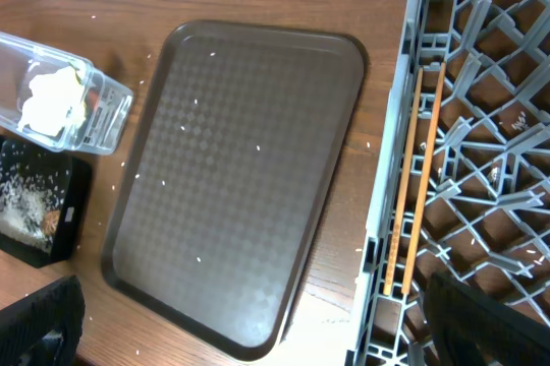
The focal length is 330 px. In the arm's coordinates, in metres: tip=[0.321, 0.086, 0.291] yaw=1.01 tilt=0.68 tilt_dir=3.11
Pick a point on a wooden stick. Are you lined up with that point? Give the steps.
Wooden stick: pixel (421, 198)
Spot straight below the gripper: (360, 249)
Offset right in the image ≈ 0.063 m
Offset up in the image ≈ 0.054 m
Image right, in the arm's axes = (cos(yaw), sin(yaw)) = (cos(1.01), sin(1.01)) = (0.532, 0.847)
Image up, in the arm's axes = (-sin(yaw), cos(yaw)) = (-0.847, 0.532)
Move = offset right × image right + offset up × image up = 0.063 × (0.532, 0.847) + 0.054 × (-0.847, 0.532) = (-0.012, 0.082) m
Goal = tip + move = (0.321, 0.086) + (-0.012, 0.082) = (0.309, 0.168) m
Length of the move = √((-0.012)² + 0.082²) = 0.083 m
Lined up (within 0.02 m)? 0.083 ≥ 0.02, so no
